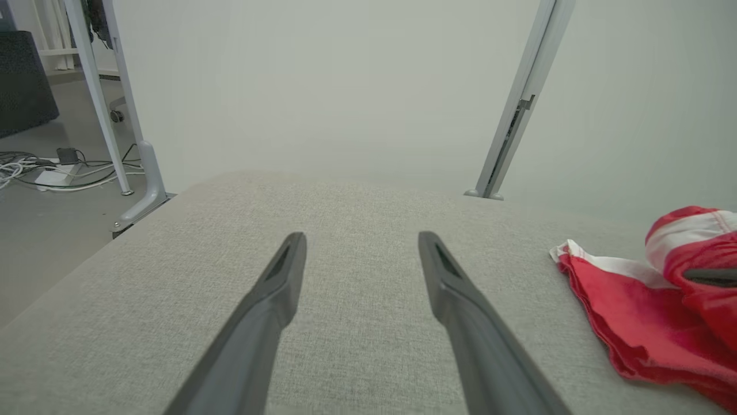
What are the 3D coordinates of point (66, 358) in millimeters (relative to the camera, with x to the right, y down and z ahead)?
(-190, 99, 168)

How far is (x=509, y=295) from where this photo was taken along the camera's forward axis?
251 mm

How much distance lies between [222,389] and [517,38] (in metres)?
0.749

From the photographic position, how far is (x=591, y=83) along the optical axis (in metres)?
0.622

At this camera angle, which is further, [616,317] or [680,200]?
[680,200]

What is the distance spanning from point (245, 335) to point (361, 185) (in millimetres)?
373

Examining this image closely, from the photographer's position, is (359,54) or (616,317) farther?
(359,54)

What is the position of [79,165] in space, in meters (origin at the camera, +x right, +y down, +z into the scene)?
(-1.229, -0.156, 1.167)

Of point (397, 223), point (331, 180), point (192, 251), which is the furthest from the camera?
point (331, 180)

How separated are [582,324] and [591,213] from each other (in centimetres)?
70.5

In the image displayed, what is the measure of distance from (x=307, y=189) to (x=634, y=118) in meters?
0.783

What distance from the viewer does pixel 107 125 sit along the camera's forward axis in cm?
86.7

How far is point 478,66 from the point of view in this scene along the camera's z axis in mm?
625

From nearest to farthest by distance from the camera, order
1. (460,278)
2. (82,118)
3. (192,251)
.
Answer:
(460,278)
(192,251)
(82,118)

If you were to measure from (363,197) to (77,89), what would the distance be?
9.628 ft

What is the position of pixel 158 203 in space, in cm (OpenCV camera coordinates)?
(-64.8, 0.7, 87.0)

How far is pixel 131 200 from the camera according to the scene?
101.6cm

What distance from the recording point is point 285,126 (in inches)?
28.66

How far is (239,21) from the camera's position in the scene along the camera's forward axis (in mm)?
597

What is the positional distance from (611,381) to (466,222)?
0.665 ft

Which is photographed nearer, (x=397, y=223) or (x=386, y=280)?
(x=386, y=280)

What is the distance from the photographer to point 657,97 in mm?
620

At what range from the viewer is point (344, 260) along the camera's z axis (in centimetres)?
27.2
